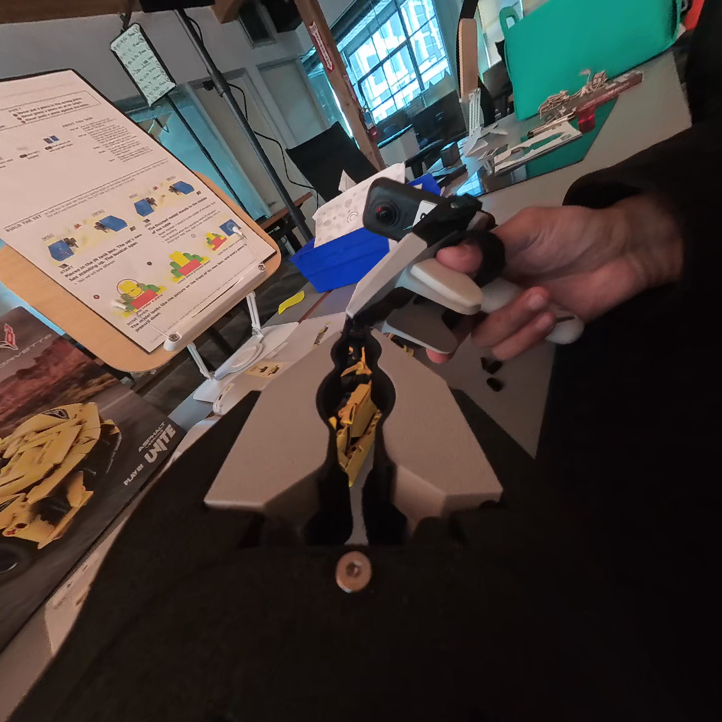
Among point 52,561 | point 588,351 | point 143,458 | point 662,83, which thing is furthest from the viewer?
point 662,83

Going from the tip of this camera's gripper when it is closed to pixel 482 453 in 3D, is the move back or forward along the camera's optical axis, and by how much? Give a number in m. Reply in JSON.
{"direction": "back", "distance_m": 0.078}

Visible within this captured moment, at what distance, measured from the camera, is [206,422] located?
45.4 cm

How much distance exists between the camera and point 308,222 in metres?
4.572

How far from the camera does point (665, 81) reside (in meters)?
0.658

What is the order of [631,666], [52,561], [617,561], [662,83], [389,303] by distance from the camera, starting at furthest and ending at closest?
1. [662,83]
2. [52,561]
3. [389,303]
4. [617,561]
5. [631,666]

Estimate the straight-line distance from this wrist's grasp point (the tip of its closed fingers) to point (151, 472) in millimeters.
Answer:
461

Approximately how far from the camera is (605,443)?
16.9 centimetres

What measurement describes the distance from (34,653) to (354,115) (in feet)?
15.899

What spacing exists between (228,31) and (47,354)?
570.2 cm

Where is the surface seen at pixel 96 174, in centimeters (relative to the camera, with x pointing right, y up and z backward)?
(-40.8, 28.7, -46.7)

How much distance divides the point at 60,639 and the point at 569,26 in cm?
164.0

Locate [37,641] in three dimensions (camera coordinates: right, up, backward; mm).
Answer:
(-326, -283, -305)

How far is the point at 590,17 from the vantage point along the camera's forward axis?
2.807 ft

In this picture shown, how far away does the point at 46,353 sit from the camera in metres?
0.382

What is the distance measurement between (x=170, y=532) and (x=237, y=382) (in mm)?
466

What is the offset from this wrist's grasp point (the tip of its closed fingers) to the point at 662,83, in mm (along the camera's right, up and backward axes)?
(658, 591, -507)

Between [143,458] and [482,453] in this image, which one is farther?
[143,458]

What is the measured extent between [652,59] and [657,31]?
5.8 cm

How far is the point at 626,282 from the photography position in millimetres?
199

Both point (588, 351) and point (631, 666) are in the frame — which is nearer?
point (631, 666)

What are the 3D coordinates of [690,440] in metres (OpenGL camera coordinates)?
(0.162, -0.039, -0.149)

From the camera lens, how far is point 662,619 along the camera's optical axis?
0.375 ft

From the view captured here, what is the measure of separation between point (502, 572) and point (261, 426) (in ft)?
0.203

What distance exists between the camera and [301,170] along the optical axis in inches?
51.76

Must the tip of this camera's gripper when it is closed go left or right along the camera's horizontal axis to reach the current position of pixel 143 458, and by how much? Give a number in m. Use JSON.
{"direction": "left", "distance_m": 0.316}

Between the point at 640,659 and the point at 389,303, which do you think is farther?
the point at 389,303
